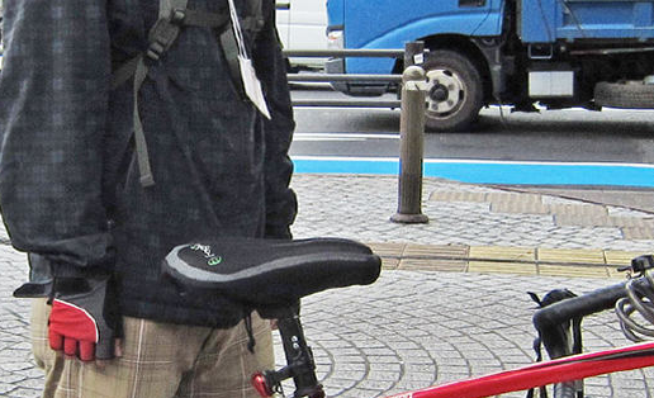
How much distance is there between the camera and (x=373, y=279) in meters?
2.14

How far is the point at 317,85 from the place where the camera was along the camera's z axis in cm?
982

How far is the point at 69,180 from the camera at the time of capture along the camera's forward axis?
216 centimetres

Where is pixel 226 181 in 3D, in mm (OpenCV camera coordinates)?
(-178, -30, 2396)

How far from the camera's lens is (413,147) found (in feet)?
26.2

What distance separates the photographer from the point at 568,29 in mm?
12072

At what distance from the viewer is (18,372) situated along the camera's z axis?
16.1 feet

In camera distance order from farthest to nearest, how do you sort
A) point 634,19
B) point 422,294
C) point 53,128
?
point 634,19
point 422,294
point 53,128

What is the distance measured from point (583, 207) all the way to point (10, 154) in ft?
23.0

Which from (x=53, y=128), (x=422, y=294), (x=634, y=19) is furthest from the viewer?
(x=634, y=19)

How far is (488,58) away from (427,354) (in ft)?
24.5

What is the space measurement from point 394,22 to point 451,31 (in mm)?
576

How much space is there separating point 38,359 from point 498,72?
10.2 meters

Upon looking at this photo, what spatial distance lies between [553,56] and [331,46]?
2708 millimetres

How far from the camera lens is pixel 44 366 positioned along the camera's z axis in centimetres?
246

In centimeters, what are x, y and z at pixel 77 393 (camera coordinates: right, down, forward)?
(-44, 34, 237)

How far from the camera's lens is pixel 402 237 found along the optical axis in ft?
24.9

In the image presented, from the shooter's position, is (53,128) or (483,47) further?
(483,47)

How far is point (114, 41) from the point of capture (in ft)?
7.47

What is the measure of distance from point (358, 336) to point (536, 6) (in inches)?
280

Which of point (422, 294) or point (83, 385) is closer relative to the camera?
point (83, 385)

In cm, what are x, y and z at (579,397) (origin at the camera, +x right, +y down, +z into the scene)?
(39, 31, 222)

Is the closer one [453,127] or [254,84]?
[254,84]
